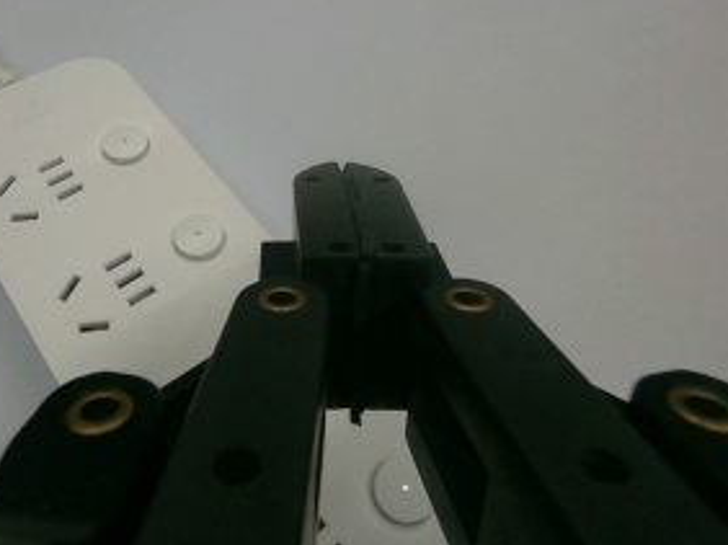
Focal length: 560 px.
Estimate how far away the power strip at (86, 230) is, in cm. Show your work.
True span: about 6.7 cm
Endpoints: (1, 280), (204, 162)
Span in pixels = sqrt((204 - 1)^2 + (280 - 162)^2) = 235 px
Distance from the camera = focal length * true span / span in pixels = 560 * 6.7 / 235 = 16.0 cm
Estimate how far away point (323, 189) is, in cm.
10.4
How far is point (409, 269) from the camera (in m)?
0.082
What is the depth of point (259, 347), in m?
0.067
